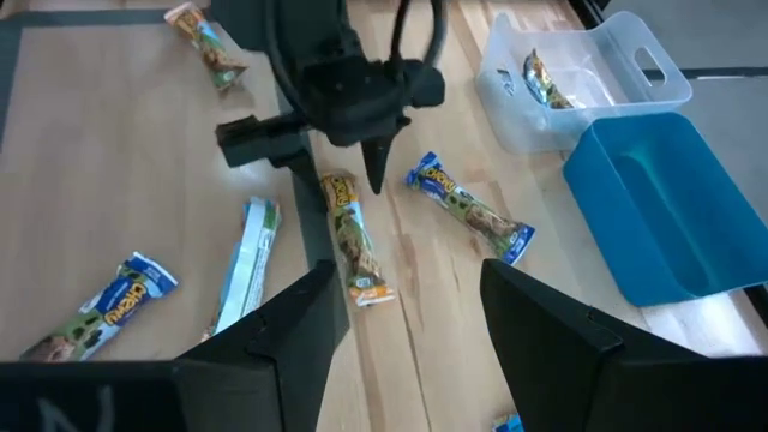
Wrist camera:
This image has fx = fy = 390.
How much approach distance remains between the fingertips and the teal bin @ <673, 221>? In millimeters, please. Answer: 301 mm
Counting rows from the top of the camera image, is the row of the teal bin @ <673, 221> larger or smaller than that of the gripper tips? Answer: smaller
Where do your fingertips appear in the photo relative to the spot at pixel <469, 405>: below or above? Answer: above
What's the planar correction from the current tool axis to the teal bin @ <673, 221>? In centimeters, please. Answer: 31.1 cm right / 10.1 cm down
